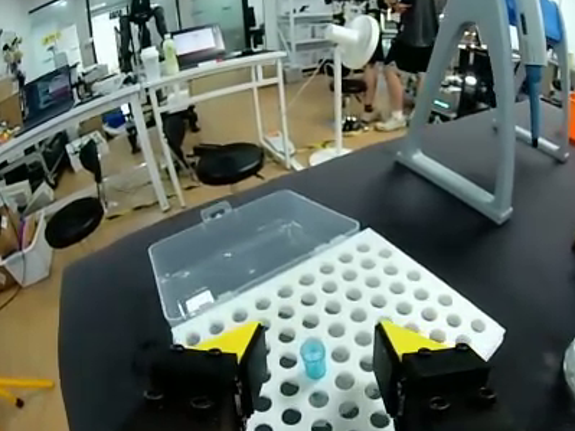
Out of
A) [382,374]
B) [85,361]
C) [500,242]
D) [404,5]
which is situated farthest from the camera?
[404,5]

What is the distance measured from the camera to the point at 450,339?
0.384 feet

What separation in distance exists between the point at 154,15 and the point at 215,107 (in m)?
1.384

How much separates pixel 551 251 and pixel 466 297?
0.129m

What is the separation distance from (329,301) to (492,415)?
0.098 metres

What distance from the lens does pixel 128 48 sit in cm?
225.3

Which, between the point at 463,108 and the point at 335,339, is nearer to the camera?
the point at 335,339

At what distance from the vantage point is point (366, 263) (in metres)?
0.165

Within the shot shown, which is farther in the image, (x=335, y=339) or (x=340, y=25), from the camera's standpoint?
(x=340, y=25)

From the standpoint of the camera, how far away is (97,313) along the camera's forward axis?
22.4 cm

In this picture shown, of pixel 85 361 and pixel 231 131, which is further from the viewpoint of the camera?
pixel 231 131

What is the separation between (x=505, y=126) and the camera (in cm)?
22.4

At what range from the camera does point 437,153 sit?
1.301 ft

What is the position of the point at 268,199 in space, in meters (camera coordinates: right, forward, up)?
(-0.016, 0.266, 0.014)

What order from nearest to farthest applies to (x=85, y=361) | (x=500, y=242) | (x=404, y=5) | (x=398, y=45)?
(x=85, y=361) < (x=500, y=242) < (x=404, y=5) < (x=398, y=45)

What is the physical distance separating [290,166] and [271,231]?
173.3 centimetres

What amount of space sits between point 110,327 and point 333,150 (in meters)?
1.936

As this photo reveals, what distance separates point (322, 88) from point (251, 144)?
2585 millimetres

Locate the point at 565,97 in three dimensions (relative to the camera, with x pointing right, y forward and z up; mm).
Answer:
(447, 314, 194)

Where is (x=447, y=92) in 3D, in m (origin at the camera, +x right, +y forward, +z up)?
(1.420, 2.327, 1.111)

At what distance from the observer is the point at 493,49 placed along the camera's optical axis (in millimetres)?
200

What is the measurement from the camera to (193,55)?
5.182 ft

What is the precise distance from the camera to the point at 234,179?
1233 millimetres
